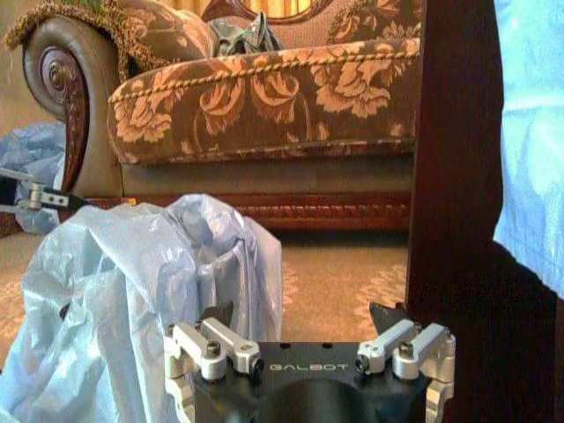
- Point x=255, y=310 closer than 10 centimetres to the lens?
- No.
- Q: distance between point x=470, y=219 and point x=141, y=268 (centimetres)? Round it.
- 50 centimetres or so.
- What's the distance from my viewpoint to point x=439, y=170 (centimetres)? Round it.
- Estimated at 48 centimetres.
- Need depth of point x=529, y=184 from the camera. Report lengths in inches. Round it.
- The camera is 7 inches from point x=529, y=184.
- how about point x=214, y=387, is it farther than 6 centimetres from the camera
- Yes.
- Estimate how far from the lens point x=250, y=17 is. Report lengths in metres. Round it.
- Close to 1.63 metres.
